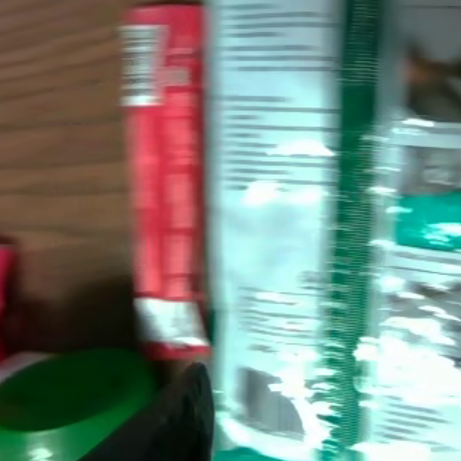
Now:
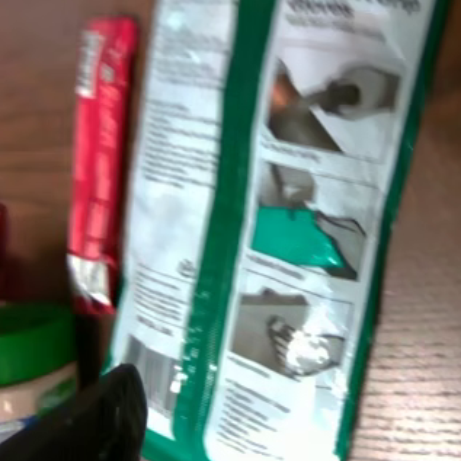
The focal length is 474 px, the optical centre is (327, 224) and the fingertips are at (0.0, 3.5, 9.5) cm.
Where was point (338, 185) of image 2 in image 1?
out of view
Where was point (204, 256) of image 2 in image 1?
[332, 263]
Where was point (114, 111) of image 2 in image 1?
[187, 120]
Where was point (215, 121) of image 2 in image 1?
[331, 108]
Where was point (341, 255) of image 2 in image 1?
out of view
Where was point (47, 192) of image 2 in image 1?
[81, 220]
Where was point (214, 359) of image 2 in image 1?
[363, 370]
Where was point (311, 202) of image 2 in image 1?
out of view
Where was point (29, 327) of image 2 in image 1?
[114, 394]
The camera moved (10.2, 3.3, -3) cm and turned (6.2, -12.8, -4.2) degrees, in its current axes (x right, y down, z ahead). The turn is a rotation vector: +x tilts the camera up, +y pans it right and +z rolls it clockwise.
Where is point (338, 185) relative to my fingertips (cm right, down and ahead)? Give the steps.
Match in image 1: out of view, so can't triangulate
Estimated depth ≈ 18.4 cm
Right of the camera = (x − centre x) × depth ÷ focal length = (338 − 327) × 18.4 ÷ 474 = 0.4 cm
Down from the camera = (y − centre y) × depth ÷ focal length = (185 − 224) × 18.4 ÷ 474 = -1.5 cm
Offset = (right, down, depth) − fingertips = (0.4, -1.5, 18.4) − (0.0, 3.5, 9.5) = (0.4, -5.0, 8.9) cm
Between the fingers? no
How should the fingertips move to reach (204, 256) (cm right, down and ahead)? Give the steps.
Match in image 1: (332, 263)
Lens distortion: small
Without the rotation = (332, 263) rotated by (-6.2, 12.8, 4.2) degrees = (436, 322)
Disparity in x = 436 − 204 = 232 px
Pixels from centre = 436 − 327 = 109 px
Depth = (focal length × move right − pixels from centre × move ahead) ÷ disparity = (474 × 10.2 − 109 × (-3)) ÷ 232 = (4834.8 − (-327)) ÷ 232 = 5161.8 ÷ 232 = 22.2 cm
Right of the camera = (x − centre x) × depth ÷ focal length = (204 − 327) × 22.2 ÷ 474 = -5.8 cm
Down from the camera = (y − centre y) × depth ÷ focal length = (256 − 224) × 22.2 ÷ 474 = 1.5 cm
Offset = (right, down, depth) − fingertips = (-5.8, 1.5, 22.2) − (0.0, 3.5, 9.5) = (-5.8, -2.0, 12.7) cm
Between the fingers? no
